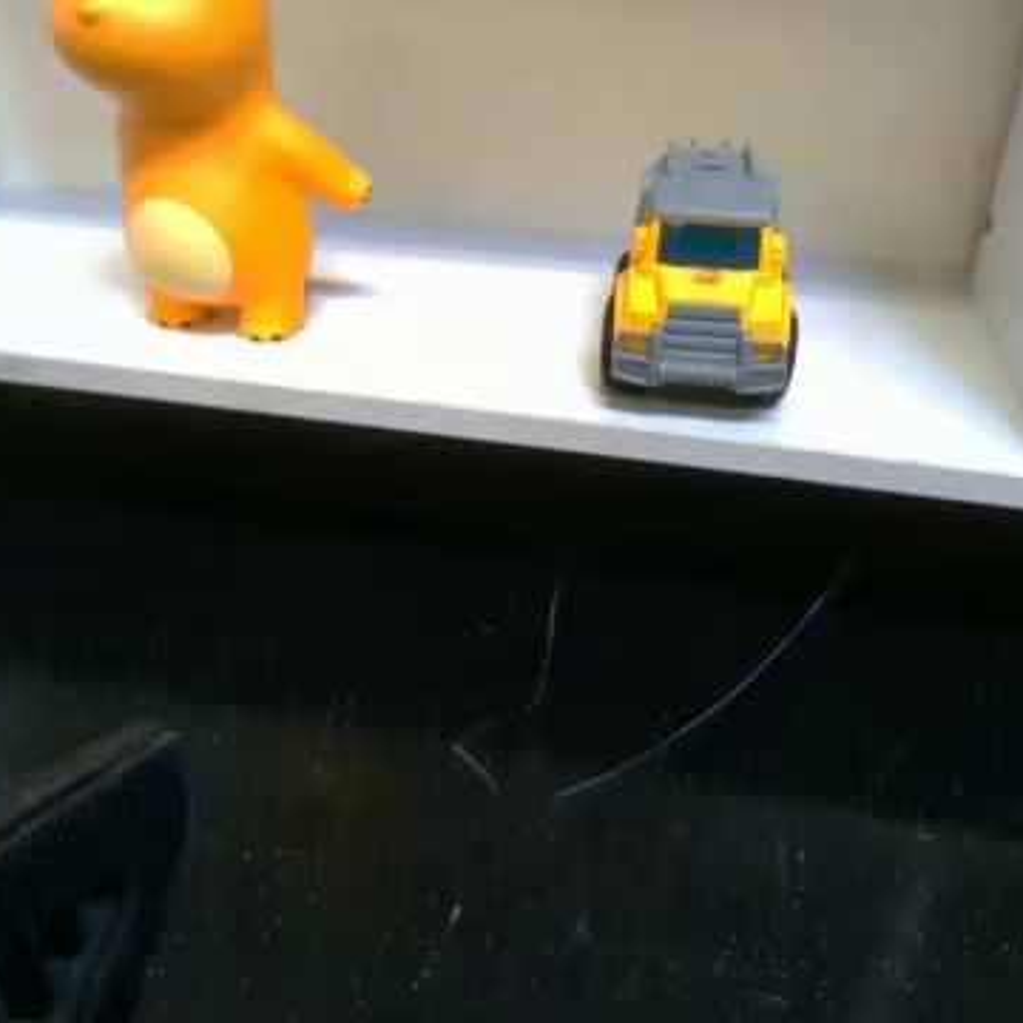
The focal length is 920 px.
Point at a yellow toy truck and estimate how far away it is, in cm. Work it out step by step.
Position in the image: (703, 331)
Endpoints: (621, 263), (785, 280)
Apparent span = √((785 - 621)² + (280 - 263)²) = 165 px
Real span ≈ 5.3 cm
Depth = focal length × real span / apparent span = 920 × 5.3 / 165 = 29.6 cm
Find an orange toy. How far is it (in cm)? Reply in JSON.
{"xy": [223, 160], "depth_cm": 30.9}
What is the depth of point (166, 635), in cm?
34.3
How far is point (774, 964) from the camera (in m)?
0.242
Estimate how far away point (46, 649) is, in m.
0.335
